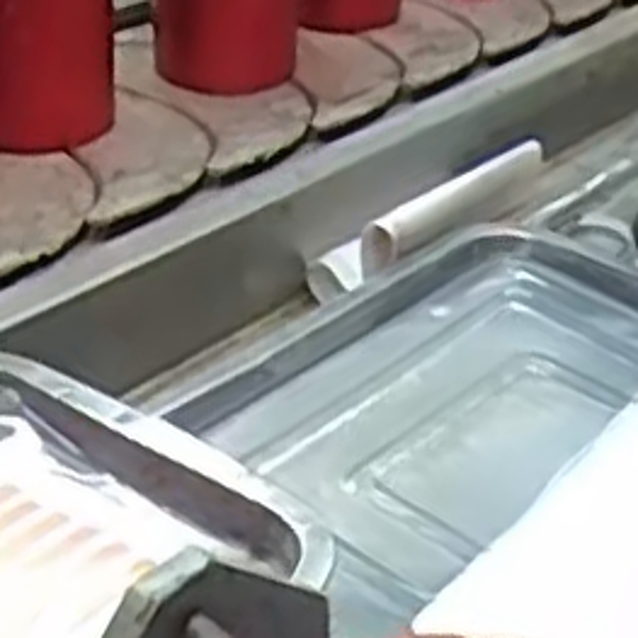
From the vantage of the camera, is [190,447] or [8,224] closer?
[190,447]

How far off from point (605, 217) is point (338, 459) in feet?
0.867

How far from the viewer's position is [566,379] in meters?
0.633

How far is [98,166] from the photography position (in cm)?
73.9

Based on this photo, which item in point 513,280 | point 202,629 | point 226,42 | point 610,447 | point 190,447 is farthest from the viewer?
point 226,42

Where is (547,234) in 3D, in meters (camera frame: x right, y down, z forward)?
(0.116, -0.043, 0.716)

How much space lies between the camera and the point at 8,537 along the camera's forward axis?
18.78 inches

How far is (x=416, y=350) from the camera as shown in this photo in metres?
0.634

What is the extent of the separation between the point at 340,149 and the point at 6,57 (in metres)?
0.180

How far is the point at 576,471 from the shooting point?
57.0cm

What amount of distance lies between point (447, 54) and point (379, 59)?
4.2 centimetres

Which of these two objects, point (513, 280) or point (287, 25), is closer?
point (513, 280)

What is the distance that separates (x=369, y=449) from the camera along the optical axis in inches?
22.92

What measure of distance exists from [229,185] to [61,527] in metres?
0.287

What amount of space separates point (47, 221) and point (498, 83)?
0.938 ft

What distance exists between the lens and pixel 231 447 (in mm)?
586

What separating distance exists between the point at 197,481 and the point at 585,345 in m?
0.244

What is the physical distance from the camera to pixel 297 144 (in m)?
0.768

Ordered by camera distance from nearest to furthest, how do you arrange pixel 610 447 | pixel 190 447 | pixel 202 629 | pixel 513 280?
pixel 202 629 < pixel 190 447 < pixel 610 447 < pixel 513 280

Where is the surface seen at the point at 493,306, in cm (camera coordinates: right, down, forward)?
(8.3, -0.6, 67.1)

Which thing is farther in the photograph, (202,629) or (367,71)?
(367,71)

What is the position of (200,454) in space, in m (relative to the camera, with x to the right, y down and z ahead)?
(-0.040, 0.046, 0.484)

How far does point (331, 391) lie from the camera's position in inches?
24.10
